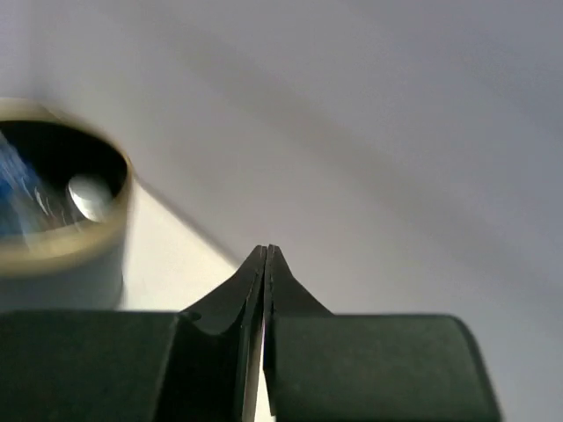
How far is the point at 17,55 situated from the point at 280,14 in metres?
0.63

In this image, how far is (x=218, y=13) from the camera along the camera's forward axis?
0.49 m

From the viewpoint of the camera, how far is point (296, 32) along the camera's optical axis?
45.0 centimetres

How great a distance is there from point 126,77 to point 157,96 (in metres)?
0.08

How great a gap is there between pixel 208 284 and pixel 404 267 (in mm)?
364

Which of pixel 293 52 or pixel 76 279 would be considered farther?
pixel 293 52

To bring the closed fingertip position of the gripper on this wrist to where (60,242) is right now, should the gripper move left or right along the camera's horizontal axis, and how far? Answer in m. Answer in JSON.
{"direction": "left", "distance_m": 0.213}

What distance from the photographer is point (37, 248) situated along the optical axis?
1.079ft

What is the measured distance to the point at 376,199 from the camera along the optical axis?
0.50m

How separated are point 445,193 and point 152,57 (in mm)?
520

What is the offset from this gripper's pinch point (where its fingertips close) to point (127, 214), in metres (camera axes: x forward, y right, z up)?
(0.263, -0.179, 0.019)

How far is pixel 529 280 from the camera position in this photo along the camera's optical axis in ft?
1.47

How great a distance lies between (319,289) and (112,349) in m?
0.64

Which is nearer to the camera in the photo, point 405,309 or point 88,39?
point 405,309

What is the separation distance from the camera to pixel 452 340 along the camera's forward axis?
3.3cm

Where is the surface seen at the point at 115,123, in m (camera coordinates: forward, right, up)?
(0.720, -0.350, 0.196)

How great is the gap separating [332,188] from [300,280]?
0.22m

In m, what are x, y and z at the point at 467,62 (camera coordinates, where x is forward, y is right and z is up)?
(0.375, 0.204, 0.169)

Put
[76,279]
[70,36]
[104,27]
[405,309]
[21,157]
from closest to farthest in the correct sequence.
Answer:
[76,279], [21,157], [405,309], [104,27], [70,36]

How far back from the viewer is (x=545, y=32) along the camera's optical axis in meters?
0.33

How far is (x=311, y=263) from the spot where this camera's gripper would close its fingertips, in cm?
48.7

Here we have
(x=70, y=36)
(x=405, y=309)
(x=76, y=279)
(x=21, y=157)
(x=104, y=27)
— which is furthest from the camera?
(x=70, y=36)

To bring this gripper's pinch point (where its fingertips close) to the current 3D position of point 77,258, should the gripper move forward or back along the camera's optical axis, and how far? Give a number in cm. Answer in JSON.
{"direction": "forward", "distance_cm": 22.2}

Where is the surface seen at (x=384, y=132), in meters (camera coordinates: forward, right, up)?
(0.453, 0.136, 0.111)

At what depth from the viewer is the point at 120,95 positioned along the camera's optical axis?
67.3cm

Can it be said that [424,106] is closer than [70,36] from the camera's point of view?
Yes

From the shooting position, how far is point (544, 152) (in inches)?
14.83
